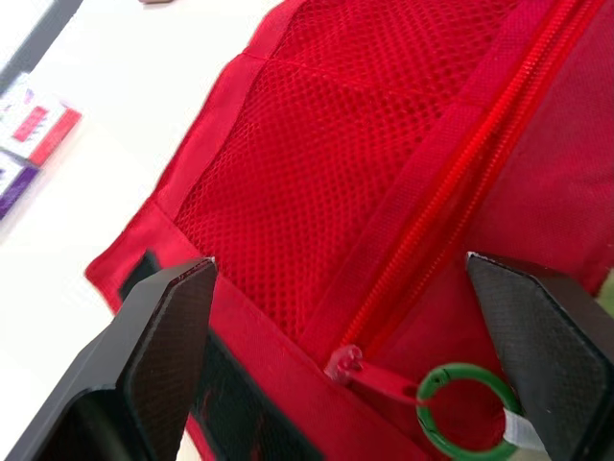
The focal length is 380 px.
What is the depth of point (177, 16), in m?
0.281
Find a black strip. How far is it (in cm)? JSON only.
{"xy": [242, 423], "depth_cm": 11.2}
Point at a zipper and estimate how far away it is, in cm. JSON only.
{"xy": [429, 242], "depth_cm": 10.1}
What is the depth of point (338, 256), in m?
0.113
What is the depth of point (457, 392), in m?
0.086
